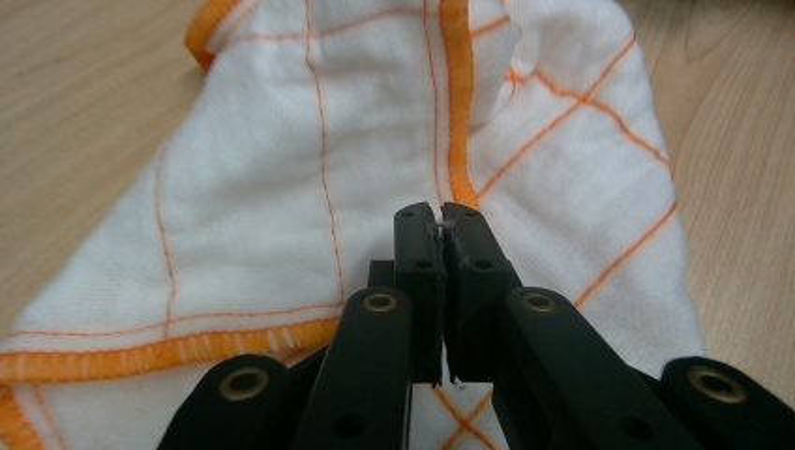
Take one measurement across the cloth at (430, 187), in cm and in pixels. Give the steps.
True size ~ 17.5 cm
Edges: (91, 237), (666, 154)
Size in the image = sqrt((666 - 91)**2 + (237 - 154)**2) = 581 px
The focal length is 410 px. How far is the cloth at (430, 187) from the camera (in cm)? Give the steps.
Distance = focal length * true size / size in the image = 410 * 17.5 / 581 = 12.3 cm
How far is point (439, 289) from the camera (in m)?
0.079
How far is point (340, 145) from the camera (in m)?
0.124
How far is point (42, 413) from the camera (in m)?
0.106
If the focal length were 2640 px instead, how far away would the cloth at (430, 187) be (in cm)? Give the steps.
Distance = focal length * true size / size in the image = 2640 * 17.5 / 581 = 79.5 cm
